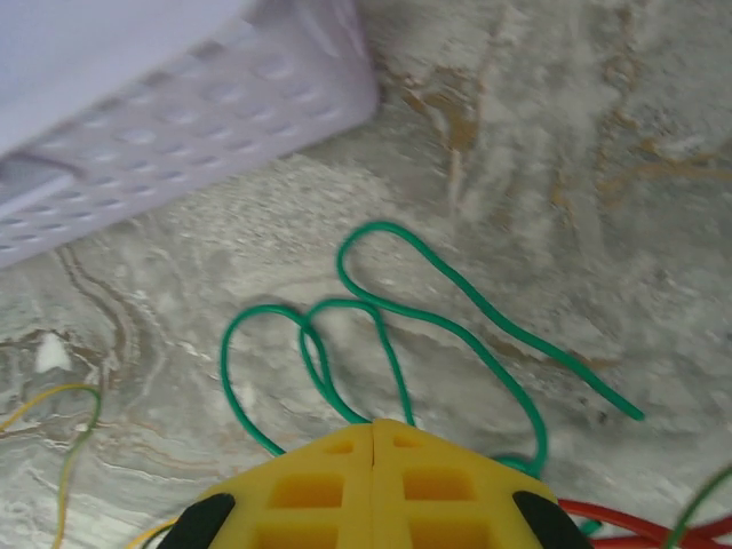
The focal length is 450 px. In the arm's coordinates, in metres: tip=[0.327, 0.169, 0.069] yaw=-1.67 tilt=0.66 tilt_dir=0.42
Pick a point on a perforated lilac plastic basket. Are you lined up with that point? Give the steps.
Perforated lilac plastic basket: at (138, 102)
Where the gripper would land if lowered straight down: (430, 403)
Gap right in the image ≈ -0.048 m
Gap up in the image ≈ 0.077 m
Image right, in the arm's axes = (cos(yaw), sin(yaw)) = (cos(-1.67), sin(-1.67)) = (-0.099, -0.995)
Image up, in the arm's axes = (-sin(yaw), cos(yaw)) = (0.995, -0.099)
Move = gap right × image right + gap up × image up = -0.048 × (-0.099, -0.995) + 0.077 × (0.995, -0.099) = (0.081, 0.040) m
New position = tip + move = (0.327, 0.169) + (0.081, 0.040) = (0.408, 0.209) m
Length of the move = √(0.081² + 0.040²) = 0.090 m
Lined up (within 0.02 m)? 0.090 ≥ 0.02, so no
